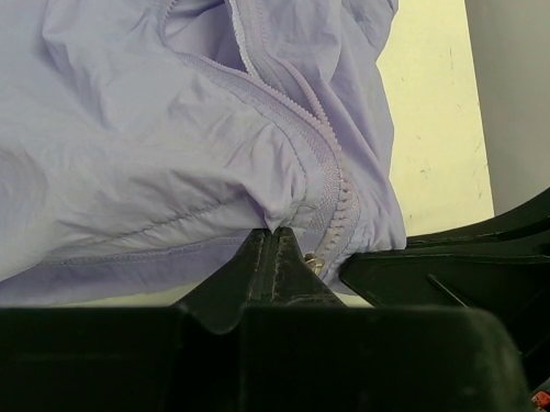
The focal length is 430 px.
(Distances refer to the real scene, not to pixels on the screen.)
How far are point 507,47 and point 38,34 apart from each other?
57.8cm

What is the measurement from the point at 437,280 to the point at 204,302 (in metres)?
0.118

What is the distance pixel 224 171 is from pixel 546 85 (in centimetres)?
55.8

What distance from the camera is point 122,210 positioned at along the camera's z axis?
0.161 meters

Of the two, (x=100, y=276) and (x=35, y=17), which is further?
(x=100, y=276)

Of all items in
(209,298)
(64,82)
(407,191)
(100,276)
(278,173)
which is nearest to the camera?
(209,298)

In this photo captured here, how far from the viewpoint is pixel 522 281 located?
170 mm

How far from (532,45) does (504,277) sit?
0.510 meters

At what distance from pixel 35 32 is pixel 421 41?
0.398 metres

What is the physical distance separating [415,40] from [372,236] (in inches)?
14.75

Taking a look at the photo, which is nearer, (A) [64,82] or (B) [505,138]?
(A) [64,82]

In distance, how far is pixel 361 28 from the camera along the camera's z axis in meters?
0.377

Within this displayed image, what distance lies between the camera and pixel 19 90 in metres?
0.199

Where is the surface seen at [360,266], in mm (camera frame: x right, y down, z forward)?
(34, 24, 171)

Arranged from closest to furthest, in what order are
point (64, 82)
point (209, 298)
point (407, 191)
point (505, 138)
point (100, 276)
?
point (209, 298), point (64, 82), point (100, 276), point (407, 191), point (505, 138)

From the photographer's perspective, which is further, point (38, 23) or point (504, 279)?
point (38, 23)

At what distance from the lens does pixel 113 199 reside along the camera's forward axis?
15.9 cm

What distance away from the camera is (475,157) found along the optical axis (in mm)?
540

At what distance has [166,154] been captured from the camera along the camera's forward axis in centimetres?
16.3

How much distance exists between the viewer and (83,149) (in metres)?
0.163

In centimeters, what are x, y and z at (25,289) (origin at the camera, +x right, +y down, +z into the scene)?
(-13.7, 4.6, 24.1)

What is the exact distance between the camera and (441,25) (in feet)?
1.648

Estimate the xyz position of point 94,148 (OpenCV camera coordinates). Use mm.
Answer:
(-68, -22, 164)
